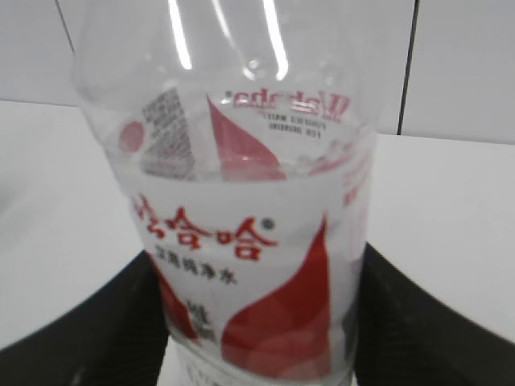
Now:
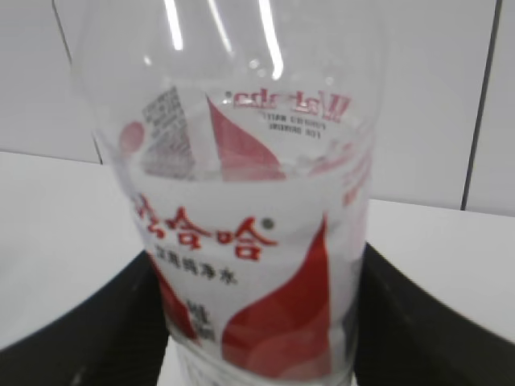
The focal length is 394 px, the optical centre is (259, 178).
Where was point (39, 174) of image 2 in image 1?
[34, 118]
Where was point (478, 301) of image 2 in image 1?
[401, 197]
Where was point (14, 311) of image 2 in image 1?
[36, 221]
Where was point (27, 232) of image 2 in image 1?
[34, 164]
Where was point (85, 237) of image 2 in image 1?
[87, 167]
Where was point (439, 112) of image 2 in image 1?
[380, 53]
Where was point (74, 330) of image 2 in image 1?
on the gripper
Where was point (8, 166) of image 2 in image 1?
[3, 112]
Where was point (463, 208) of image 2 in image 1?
[400, 135]
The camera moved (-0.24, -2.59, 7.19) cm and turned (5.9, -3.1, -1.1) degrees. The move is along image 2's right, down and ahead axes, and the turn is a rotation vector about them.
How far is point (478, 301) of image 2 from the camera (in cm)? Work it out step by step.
Match in image 1: (401, 197)
Lens distortion: small
With the camera's turn undone = (401, 197) rotated by (-5.9, 3.1, 1.1) degrees = (427, 242)
Shift in y = 242 - 301 = -59 px
Pixels from centre = 242 - 178 = 64 px
Depth = (focal length · move down - pixels from centre · move ahead) / shift = (394 · (-2.59) - 64 · 7.19) / (-59) = (-1020.46 - 460.16) / (-59) = -1480.62 / (-59) = 25.1 cm
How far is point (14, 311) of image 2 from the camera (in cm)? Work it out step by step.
Match in image 1: (36, 221)
Lens distortion: small
With the camera's turn undone = (36, 221) rotated by (-5.9, 3.1, 1.1) degrees = (59, 257)
Shift in y = 257 - 311 = -54 px
Pixels from centre = 257 - 178 = 79 px
Depth = (focal length · move down - pixels from centre · move ahead) / shift = (394 · (-2.59) - 79 · 7.19) / (-54) = (-1020.46 - 568.01) / (-54) = -1588.47 / (-54) = 29.4 cm
